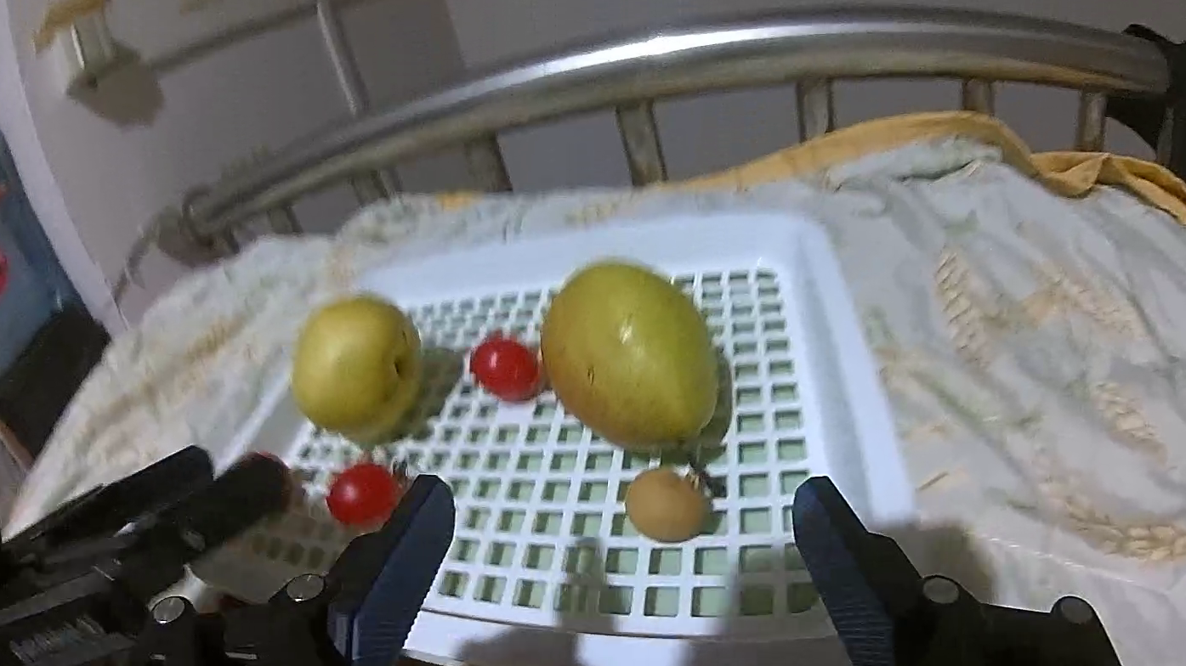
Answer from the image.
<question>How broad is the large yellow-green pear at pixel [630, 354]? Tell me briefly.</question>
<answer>The large yellow-green pear at pixel [630, 354]: about 7.4 cm.</answer>
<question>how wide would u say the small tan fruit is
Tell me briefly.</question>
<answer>The small tan fruit: about 3.0 cm.</answer>
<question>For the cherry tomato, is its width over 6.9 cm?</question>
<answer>no</answer>
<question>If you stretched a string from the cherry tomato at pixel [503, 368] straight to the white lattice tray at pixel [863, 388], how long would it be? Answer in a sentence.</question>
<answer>My estimate is 15.5 cm.</answer>
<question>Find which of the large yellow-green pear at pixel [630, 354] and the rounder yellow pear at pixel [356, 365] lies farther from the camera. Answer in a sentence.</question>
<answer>The rounder yellow pear is the farther one.</answer>
